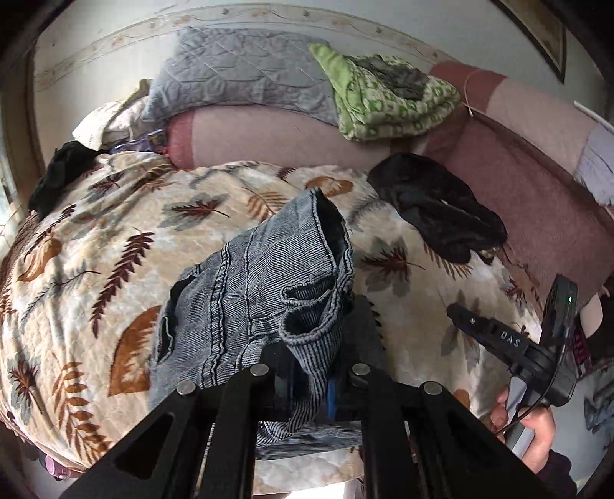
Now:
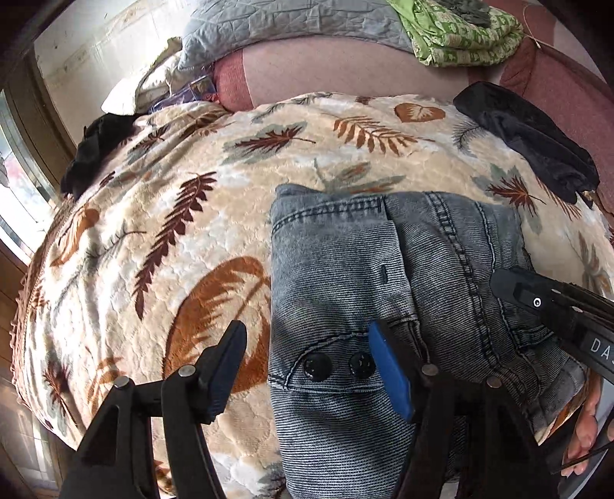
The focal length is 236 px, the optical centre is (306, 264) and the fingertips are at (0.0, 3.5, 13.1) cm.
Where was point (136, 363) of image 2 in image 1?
[92, 367]
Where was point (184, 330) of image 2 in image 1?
[125, 348]
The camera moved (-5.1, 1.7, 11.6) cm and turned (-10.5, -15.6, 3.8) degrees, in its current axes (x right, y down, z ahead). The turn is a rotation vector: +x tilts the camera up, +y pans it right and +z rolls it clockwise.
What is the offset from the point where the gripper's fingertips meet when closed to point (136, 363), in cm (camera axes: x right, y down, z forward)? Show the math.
Same point in image 1: (92, 367)
Lens distortion: too large to triangulate
Depth ~ 15.8 cm
Right of the camera ~ -15.3 cm
Down from the camera ~ 8.9 cm
Offset = (right, down, depth) - fingertips = (-15.3, 8.9, 15.8) - (0.0, 3.5, 13.1) = (-15.3, 5.4, 2.7) cm
Between the fingers? no
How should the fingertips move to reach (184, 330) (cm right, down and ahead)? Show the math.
Same point in image 1: (125, 348)
Lens distortion: too large to triangulate
Depth ~ 17.5 cm
Right of the camera ~ -10.3 cm
Down from the camera ~ 5.6 cm
Offset = (right, down, depth) - fingertips = (-10.3, 5.6, 17.5) - (0.0, 3.5, 13.1) = (-10.3, 2.1, 4.4) cm
Between the fingers? no
